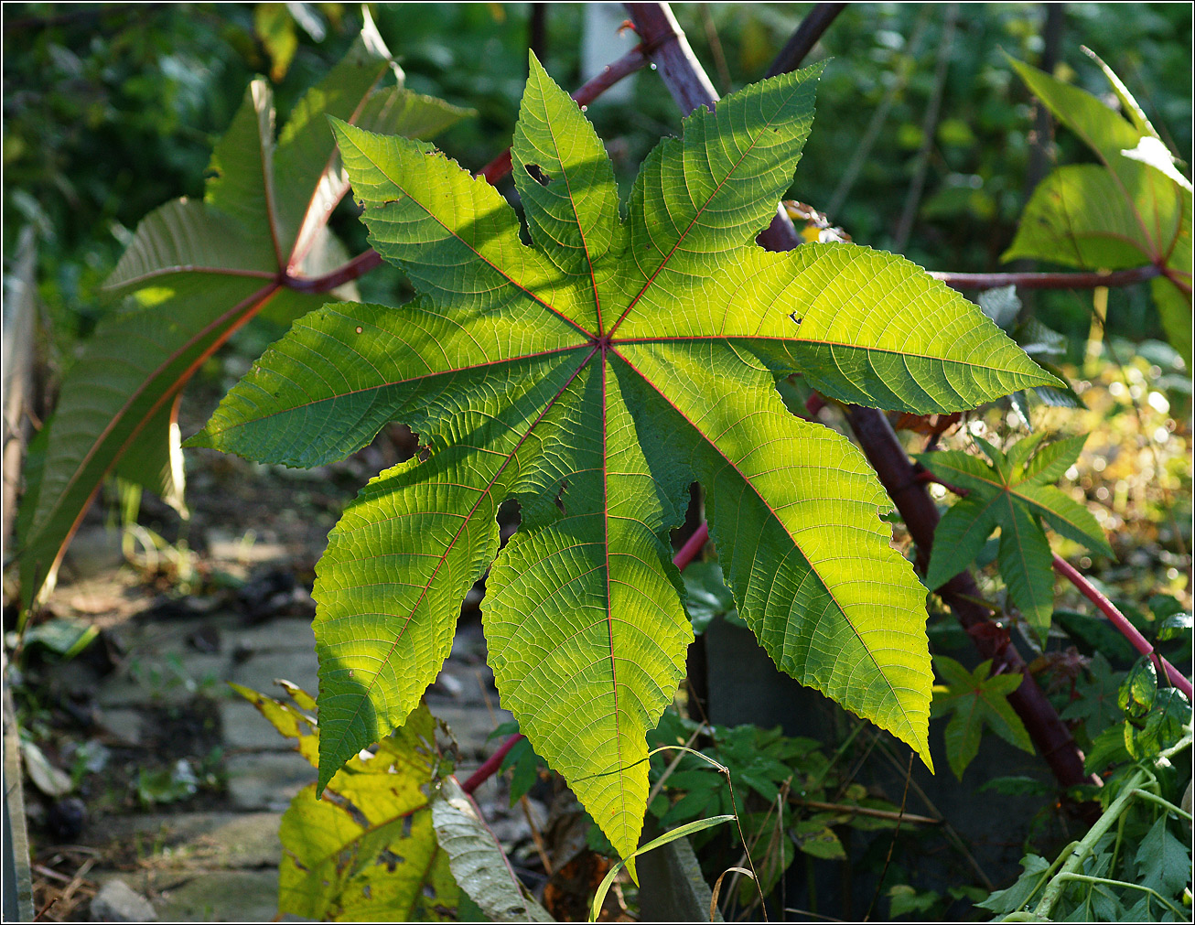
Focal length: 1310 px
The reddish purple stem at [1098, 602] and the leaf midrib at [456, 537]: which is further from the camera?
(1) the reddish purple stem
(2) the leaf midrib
1

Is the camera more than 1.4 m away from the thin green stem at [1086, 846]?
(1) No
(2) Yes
1

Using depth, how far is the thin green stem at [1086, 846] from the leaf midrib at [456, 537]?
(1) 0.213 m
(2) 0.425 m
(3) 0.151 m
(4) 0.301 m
4

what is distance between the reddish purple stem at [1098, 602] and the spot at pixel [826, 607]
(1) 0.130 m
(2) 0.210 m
2

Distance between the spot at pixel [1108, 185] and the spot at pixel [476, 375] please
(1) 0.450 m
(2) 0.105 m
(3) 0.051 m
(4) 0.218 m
1

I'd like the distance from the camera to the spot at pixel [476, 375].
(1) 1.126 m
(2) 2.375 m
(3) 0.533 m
3

